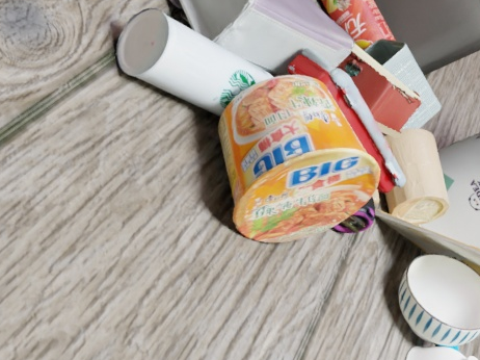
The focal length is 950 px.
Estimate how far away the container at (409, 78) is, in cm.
130.7
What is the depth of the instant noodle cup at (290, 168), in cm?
94.5
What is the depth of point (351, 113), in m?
1.057
